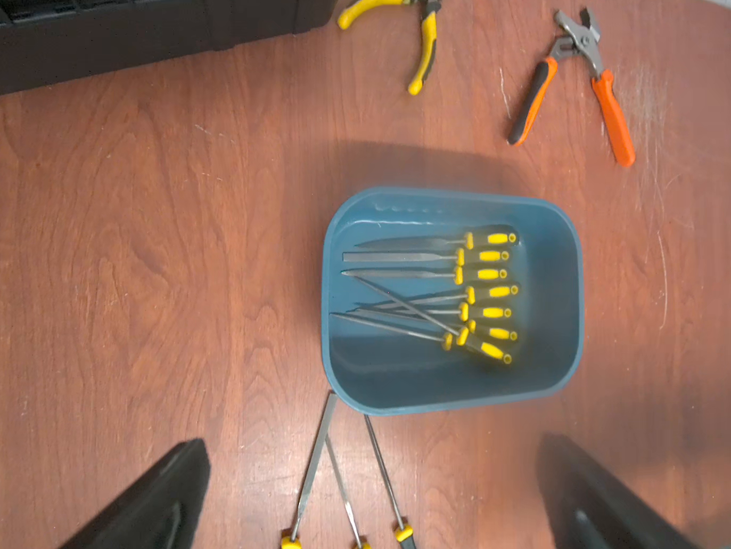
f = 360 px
> How far must the end effector move forward until its tips are level with the box at (x=549, y=306)? Measure in centimetres. Use a full sentence.
The approach-axis offset between the TCP and the box at (x=549, y=306) is 23.5 centimetres.
> Left or right: where is the box at (x=549, y=306) relative to the jaws? Use a full sentence.
To grasp the box at (x=549, y=306), the jaws have to slide right.
